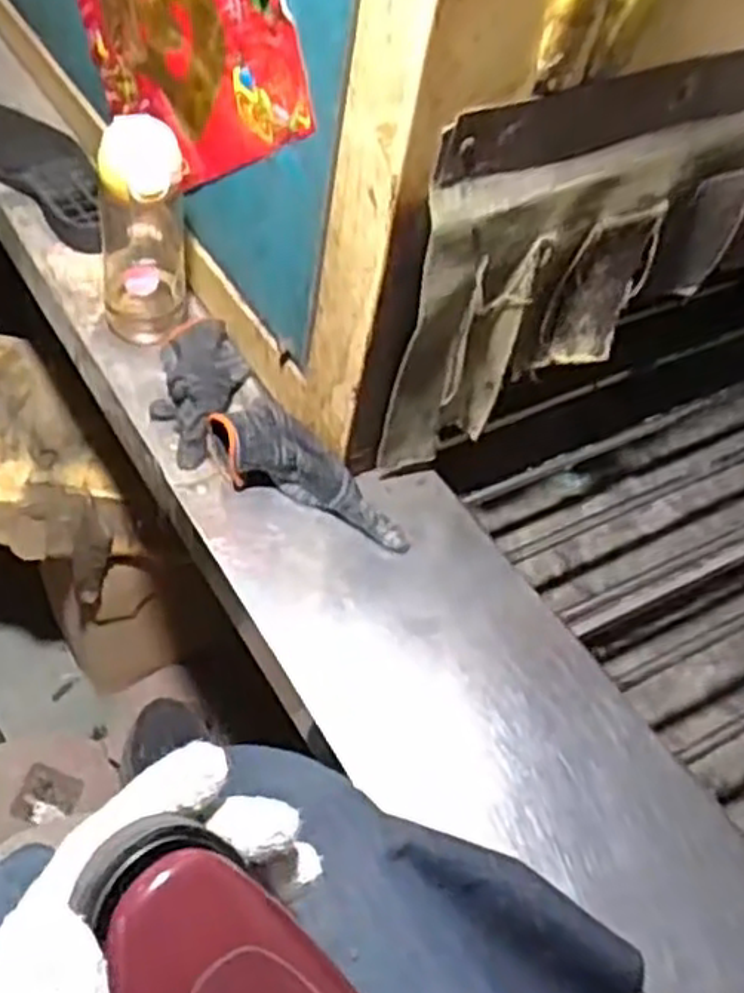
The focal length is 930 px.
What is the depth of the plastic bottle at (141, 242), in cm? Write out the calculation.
Edge pixels: (139, 113), (145, 344)
Actual size ≈ 19.6 cm
Apparent size = √((145 − 139)² + (344 − 113)²) = 231 px
Depth = focal length × actual size / apparent size = 930 × 19.6 / 231 = 78.9 cm
